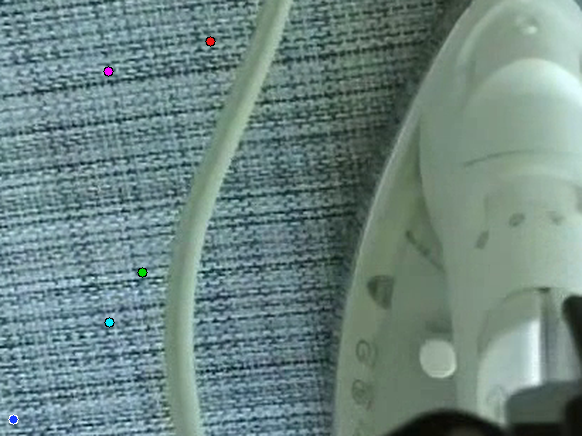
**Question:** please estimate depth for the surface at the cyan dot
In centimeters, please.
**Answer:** It's 33.0 centimeters away.

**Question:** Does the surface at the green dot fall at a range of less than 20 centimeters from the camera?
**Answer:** No

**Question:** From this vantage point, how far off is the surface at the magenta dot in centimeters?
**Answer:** I'd say 31.5 centimeters.

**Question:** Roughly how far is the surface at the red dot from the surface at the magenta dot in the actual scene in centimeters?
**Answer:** Looks like 3.2 centimeters.

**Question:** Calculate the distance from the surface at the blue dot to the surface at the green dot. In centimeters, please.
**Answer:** It's about 6.6 centimeters.

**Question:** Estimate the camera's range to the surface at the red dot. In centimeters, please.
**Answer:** Around 30.8 centimeters.

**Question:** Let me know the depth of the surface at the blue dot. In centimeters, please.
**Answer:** Approximately 34.3 centimeters.

